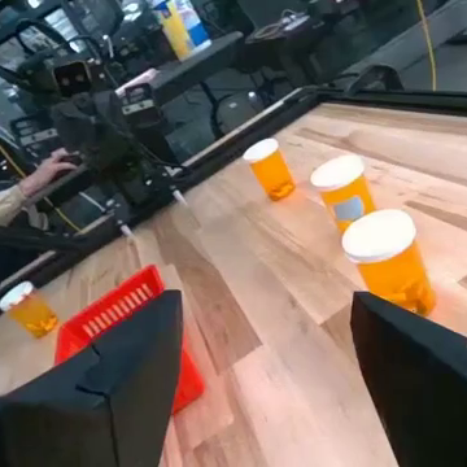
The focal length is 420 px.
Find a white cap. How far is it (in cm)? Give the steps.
Pixel: (379, 235)
Endpoints: (345, 253), (411, 220)
Apparent size = √((411 - 345)² + (253 - 220)²) = 74 px
Real size ≈ 4.4 cm
Depth = focal length · real size / apparent size = 420 · 4.4 / 74 = 25.0 cm
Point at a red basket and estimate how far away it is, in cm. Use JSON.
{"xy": [140, 289], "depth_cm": 42.1}
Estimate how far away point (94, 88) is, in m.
0.544
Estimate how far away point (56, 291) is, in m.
0.674
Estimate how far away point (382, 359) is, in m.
0.089
